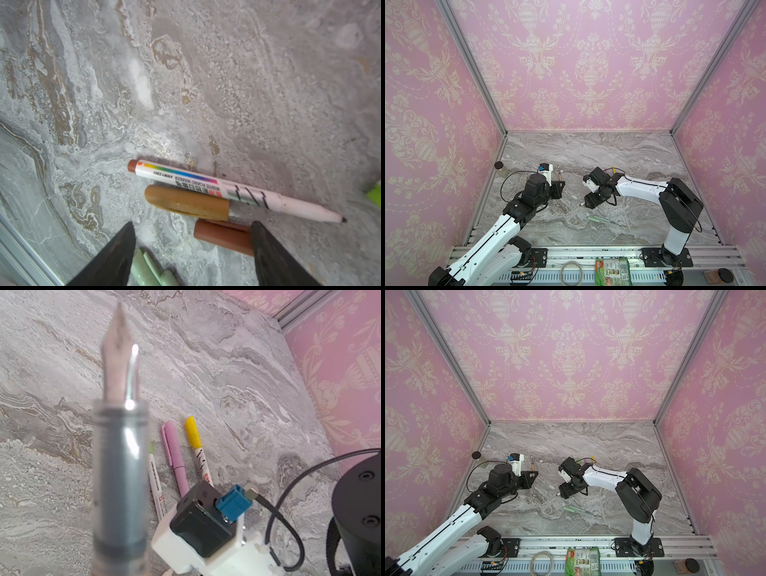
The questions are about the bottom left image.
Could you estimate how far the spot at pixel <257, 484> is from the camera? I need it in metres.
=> 0.509 metres
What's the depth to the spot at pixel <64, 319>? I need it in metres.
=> 0.380 metres
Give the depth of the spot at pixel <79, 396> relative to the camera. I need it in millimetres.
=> 345 millimetres
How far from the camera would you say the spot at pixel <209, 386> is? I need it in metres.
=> 0.536 metres
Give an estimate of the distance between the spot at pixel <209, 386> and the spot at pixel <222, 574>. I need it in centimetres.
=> 36.2 centimetres
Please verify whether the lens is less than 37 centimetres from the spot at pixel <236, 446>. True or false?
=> false
